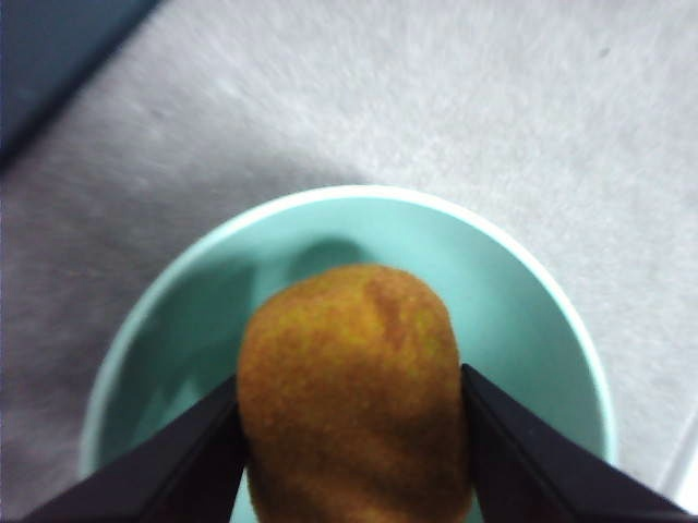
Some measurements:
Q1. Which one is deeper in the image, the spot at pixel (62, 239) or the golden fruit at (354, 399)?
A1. spot at pixel (62, 239)

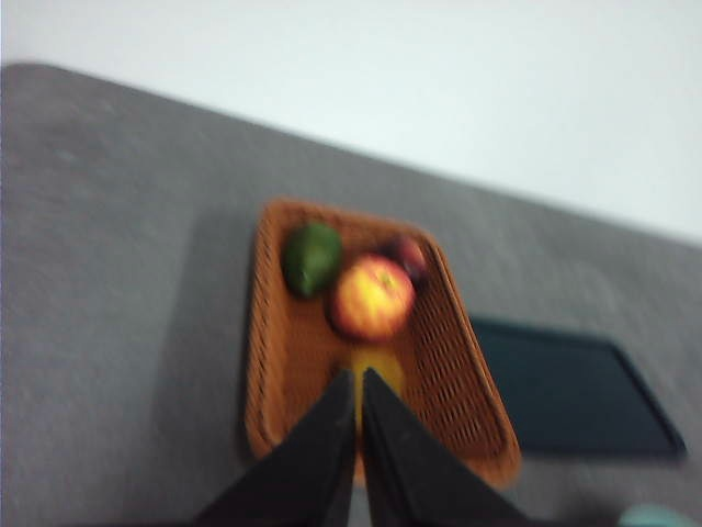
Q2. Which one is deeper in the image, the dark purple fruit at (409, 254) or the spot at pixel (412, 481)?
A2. dark purple fruit at (409, 254)

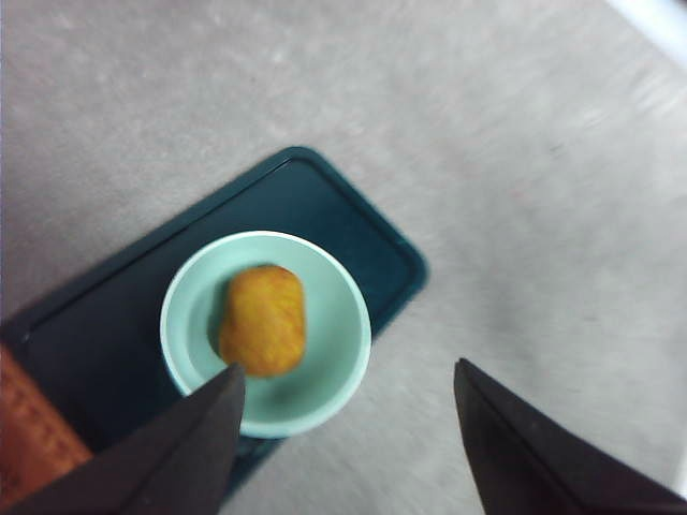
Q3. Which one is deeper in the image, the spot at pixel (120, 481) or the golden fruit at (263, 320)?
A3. golden fruit at (263, 320)

